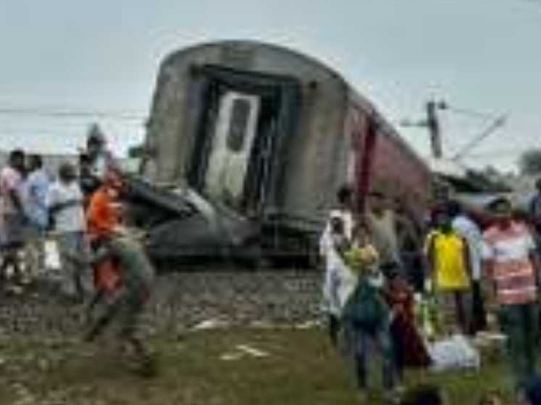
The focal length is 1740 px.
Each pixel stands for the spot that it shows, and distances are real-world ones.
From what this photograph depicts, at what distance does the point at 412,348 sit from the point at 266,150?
358 inches

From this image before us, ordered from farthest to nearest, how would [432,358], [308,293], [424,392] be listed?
[308,293]
[432,358]
[424,392]

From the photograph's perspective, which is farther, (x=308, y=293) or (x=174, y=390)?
(x=308, y=293)

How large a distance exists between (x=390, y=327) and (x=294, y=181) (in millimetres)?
8990

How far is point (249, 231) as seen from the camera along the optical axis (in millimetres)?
25333

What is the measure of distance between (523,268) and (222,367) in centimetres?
292

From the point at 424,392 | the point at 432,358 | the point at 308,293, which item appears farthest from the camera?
the point at 308,293

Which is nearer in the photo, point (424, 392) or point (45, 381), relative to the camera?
point (424, 392)

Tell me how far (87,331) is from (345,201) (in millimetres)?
4061

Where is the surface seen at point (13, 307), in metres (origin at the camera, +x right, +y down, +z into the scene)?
(-2.79, 1.14, 18.82)

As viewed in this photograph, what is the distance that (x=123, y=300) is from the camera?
15.0 metres

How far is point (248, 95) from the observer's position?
82.1 ft

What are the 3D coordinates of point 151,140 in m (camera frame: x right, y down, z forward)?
(-1.71, -0.89, 25.12)

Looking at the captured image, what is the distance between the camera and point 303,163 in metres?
24.6

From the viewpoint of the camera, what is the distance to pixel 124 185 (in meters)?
22.6

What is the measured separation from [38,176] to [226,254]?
454 cm

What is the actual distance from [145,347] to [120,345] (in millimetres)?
667

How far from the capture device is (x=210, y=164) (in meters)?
25.3

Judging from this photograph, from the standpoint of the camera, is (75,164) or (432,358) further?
(75,164)

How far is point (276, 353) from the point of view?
57.8 feet

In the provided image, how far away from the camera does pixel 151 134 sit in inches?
991

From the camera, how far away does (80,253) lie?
2005 cm

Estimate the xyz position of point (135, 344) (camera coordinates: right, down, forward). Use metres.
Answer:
(-1.18, 1.25, 15.30)
